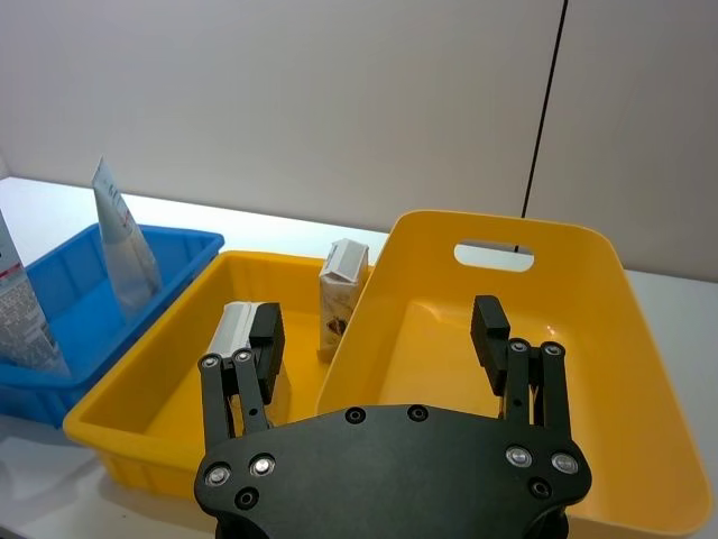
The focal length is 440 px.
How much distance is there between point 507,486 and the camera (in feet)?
0.33

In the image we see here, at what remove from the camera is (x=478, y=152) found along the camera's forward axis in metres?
0.54

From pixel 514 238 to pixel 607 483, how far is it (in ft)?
0.74

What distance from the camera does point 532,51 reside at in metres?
0.46

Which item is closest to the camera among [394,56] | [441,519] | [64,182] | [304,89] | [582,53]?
[441,519]

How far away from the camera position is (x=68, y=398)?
334 mm

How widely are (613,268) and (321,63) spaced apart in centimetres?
40.2

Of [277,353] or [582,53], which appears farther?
[582,53]

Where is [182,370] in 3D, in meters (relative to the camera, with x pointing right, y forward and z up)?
(-0.168, 0.413, -0.096)

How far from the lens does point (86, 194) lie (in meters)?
0.76

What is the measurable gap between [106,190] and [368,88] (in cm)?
31.8

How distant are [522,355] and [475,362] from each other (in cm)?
29.7

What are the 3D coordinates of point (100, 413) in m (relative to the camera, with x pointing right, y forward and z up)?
(-0.187, 0.313, -0.104)

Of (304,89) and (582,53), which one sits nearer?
(582,53)

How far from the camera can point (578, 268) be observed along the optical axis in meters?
0.42

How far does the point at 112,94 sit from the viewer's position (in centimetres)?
66.2

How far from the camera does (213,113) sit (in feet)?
2.06

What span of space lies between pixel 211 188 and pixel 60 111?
0.920 ft

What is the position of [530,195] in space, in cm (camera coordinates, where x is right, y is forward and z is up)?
(21.1, 54.9, 9.0)

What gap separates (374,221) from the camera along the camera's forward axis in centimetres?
64.5

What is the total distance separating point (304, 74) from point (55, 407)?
44.6 centimetres

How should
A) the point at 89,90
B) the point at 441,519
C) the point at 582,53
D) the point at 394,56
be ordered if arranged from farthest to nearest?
the point at 89,90 > the point at 394,56 > the point at 582,53 > the point at 441,519

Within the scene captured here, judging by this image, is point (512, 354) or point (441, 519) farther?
point (512, 354)
